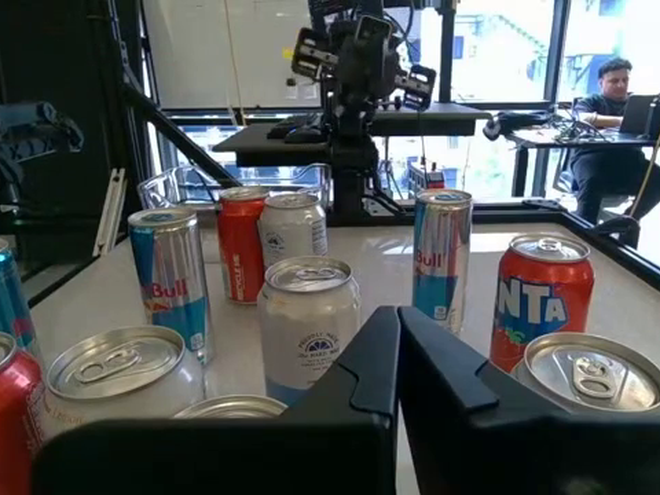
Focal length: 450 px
If a hook dragged the silver can located at 128,373 horizontally until it lined up with the picture's centre, would it move left or right? Answer: right
Dragging both straight at the camera, does the silver can located at 128,373 reach it before the red soda can located at 242,200? Answer: yes
After rotating the image 180 degrees, would the silver can located at 128,373 be shown higher than the red soda can located at 242,200? Answer: yes
